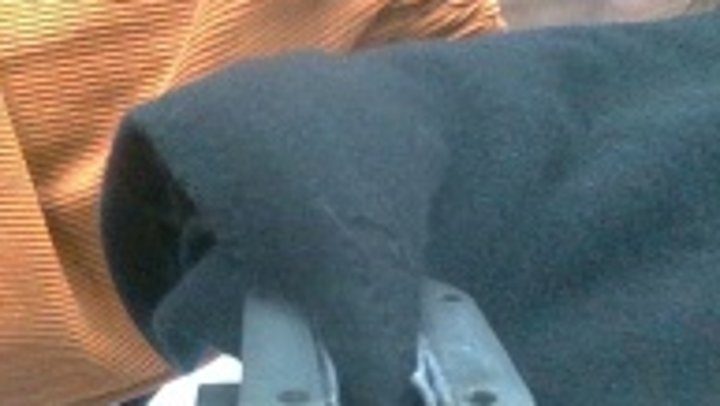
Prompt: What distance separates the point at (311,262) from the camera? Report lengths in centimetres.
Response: about 10.0 cm

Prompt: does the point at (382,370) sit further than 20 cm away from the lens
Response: no

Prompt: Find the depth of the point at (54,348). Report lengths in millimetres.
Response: about 213 mm

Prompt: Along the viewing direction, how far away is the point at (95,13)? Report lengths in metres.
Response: about 0.209 m

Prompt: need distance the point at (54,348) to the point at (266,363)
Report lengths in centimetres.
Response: about 15.0 cm

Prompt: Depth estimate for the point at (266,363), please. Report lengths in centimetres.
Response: about 8.4 cm

